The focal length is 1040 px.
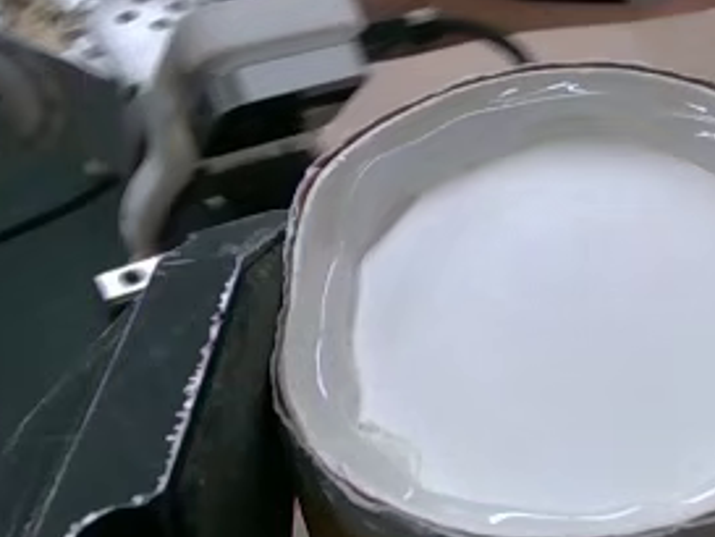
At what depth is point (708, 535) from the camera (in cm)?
7.1

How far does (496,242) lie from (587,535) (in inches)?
1.20

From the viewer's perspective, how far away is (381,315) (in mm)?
88

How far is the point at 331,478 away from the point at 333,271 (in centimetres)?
2.1

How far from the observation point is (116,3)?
1.112ft

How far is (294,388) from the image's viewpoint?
0.081m

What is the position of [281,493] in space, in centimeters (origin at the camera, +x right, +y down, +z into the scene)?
(-0.6, 1.8, 8.6)

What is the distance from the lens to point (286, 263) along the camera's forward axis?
0.299ft

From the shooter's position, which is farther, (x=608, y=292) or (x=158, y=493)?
(x=608, y=292)

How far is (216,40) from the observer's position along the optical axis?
0.265 metres

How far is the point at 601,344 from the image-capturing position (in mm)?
84

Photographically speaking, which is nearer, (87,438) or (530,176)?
(87,438)

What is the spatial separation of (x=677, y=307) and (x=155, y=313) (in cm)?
4.2

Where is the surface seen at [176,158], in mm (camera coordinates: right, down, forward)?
(-48, -30, 286)

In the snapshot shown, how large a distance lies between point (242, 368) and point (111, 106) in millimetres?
270

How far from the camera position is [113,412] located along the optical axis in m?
0.067

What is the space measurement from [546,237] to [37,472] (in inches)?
1.88

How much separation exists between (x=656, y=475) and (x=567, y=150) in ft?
0.116

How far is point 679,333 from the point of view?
0.083 metres

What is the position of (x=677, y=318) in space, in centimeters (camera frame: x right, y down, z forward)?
(2.7, 0.4, 8.4)

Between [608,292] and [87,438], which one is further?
[608,292]
